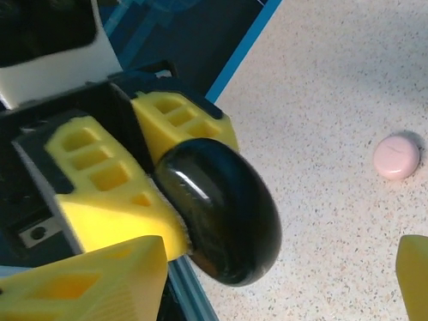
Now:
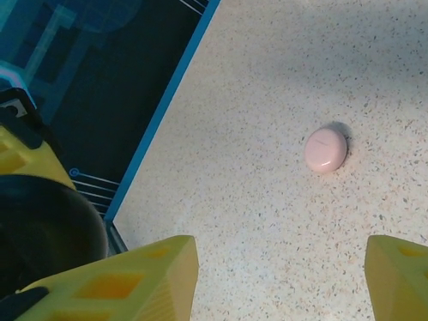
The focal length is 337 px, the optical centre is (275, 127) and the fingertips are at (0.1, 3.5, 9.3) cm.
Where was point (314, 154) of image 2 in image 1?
[384, 160]
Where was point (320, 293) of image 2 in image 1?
[377, 297]
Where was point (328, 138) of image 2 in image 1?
[401, 146]
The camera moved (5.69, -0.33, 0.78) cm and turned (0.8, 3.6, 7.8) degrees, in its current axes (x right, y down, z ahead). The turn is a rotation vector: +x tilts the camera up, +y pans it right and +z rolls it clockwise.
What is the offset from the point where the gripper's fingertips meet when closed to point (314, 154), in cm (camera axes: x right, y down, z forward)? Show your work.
Same point in image 1: (384, 160)
Lens distortion: small
Corrected for the turn = (384, 160) rotated by (-0.8, -3.6, -7.8) degrees = (365, 151)
Shift in x = 365 - 314 = 51 px
Pixels from centre = 365 - 275 = 90 px
Depth = (focal length * move right - pixels from centre * move ahead) / shift = (337 * 5.69 - 90 * 0.78) / 51 = (1917.53 - 70.2) / 51 = 1847.33 / 51 = 36.2 cm
Right of the camera = (x - centre x) * depth / focal length = (314 - 275) * 36.2 / 337 = 4.2 cm
Down from the camera = (y - centre y) * depth / focal length = (154 - 127) * 36.2 / 337 = 2.9 cm
Offset = (right, down, depth) - fingertips = (4.2, 2.9, 36.2) - (0.1, 3.5, 9.3) = (4.1, -0.6, 26.9) cm
Would the fingertips close on that exact spot? no
